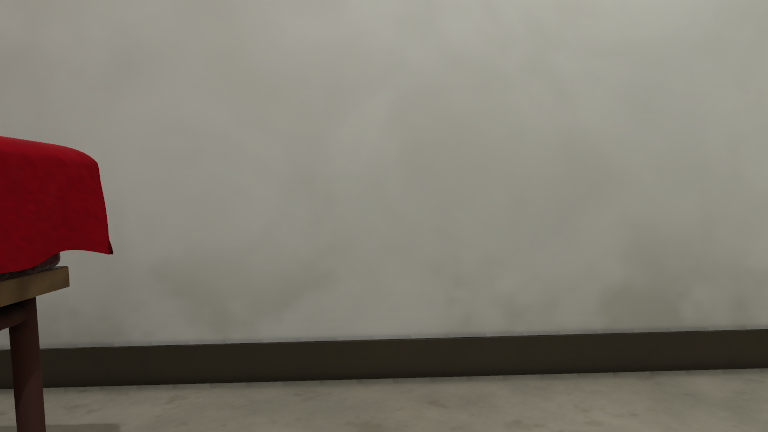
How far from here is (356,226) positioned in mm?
891

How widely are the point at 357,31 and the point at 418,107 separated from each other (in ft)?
0.710

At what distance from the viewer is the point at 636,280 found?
35.49 inches

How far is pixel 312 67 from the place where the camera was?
0.872 meters

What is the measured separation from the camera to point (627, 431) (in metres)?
0.684

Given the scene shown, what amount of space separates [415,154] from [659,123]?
1.832ft

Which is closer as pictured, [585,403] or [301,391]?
[585,403]

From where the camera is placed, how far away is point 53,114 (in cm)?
87.4

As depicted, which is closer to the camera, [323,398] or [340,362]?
[323,398]

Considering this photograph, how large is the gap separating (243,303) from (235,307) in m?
0.021

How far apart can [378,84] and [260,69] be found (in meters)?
0.267

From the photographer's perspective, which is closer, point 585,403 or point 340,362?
point 585,403

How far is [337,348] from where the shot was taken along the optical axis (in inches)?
35.38

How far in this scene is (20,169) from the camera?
371mm

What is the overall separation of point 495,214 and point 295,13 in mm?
637

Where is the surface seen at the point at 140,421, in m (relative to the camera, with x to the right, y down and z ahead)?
(-0.473, 0.399, 0.754)

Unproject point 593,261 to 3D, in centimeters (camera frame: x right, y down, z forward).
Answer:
(48.5, 10.5, 89.9)

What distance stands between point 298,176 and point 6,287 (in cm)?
56.0

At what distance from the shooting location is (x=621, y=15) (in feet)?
2.850

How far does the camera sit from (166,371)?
900mm

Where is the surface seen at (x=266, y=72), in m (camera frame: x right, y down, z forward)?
(-0.264, -0.322, 0.872)
